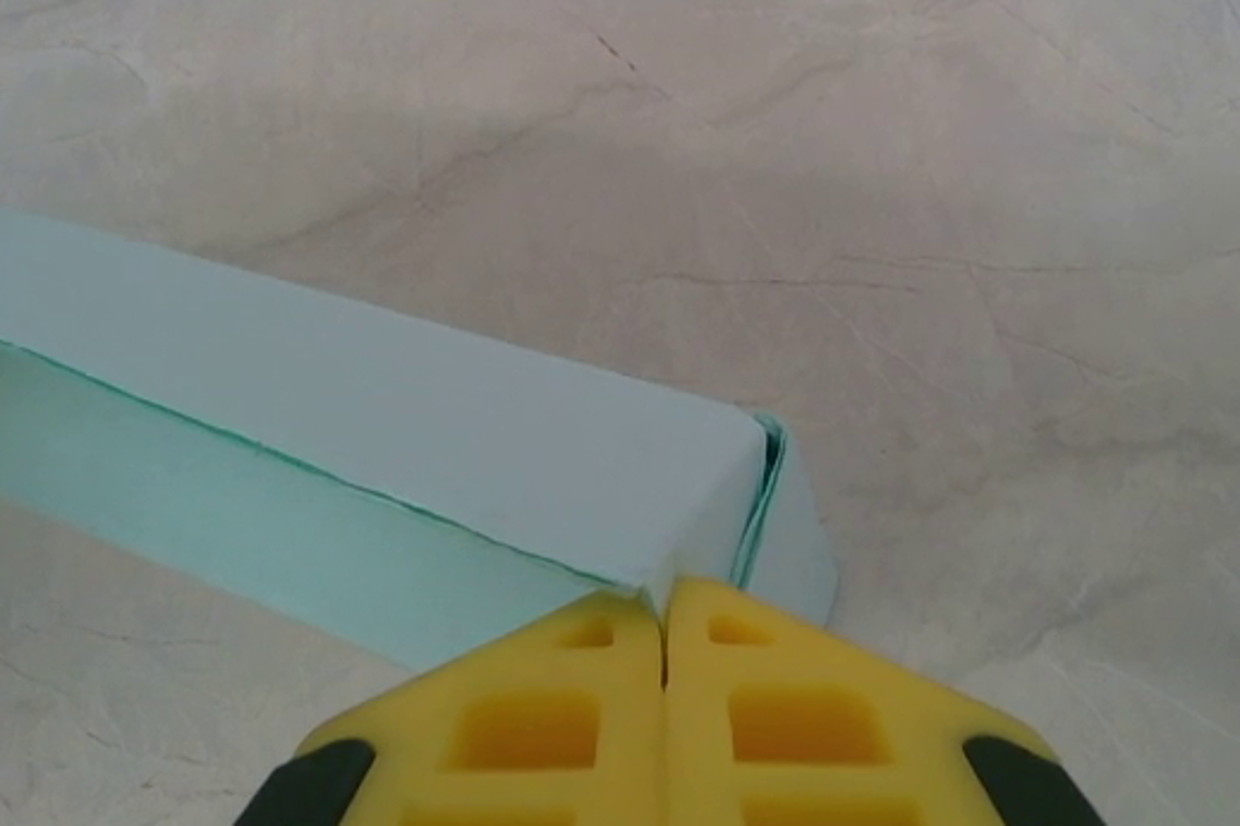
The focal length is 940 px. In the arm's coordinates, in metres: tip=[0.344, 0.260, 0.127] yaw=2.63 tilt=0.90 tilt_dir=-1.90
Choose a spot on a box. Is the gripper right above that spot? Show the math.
Box: pixel (377, 401)
Going straight down, the gripper lands at: (791, 673)
Gap right in the picture ~ -0.034 m
Gap up in the picture ~ 0.027 m
Picture right, in the arm's axes = (cos(yaw), sin(yaw)) = (cos(2.63), sin(2.63)) = (-0.872, 0.490)
Picture up, in the arm's axes = (-sin(yaw), cos(yaw)) = (-0.490, -0.872)
Move = gap right * picture right + gap up * picture up = -0.034 * (-0.872, 0.490) + 0.027 * (-0.490, -0.872) = (0.016, -0.040) m
New position = tip + move = (0.344, 0.260) + (0.016, -0.040) = (0.360, 0.220) m
Distance to move = sqrt(0.016**2 + (-0.040)**2) = 0.043 m
Lined up (within 0.02 m)? 0.043 >= 0.02, so no
